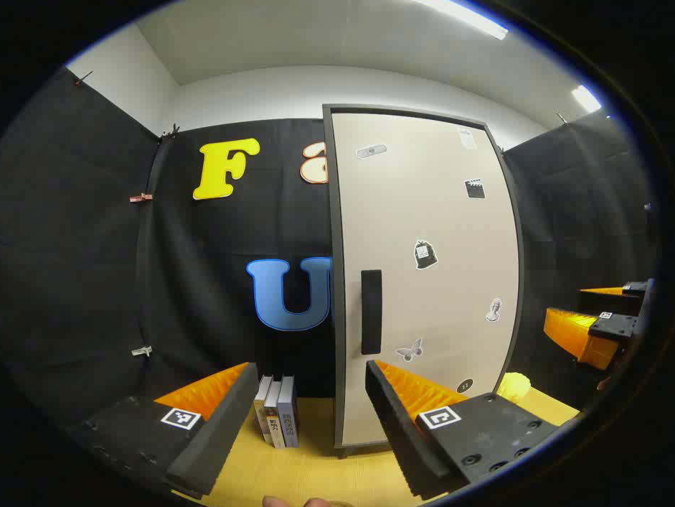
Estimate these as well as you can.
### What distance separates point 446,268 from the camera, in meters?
Around 0.354 meters

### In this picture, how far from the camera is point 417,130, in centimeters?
Around 37.6 centimeters

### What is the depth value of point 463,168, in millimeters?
Around 373 millimeters

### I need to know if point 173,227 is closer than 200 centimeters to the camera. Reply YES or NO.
YES

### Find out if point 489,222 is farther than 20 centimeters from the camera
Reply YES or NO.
YES

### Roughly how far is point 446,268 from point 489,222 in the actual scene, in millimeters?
Around 146 millimeters

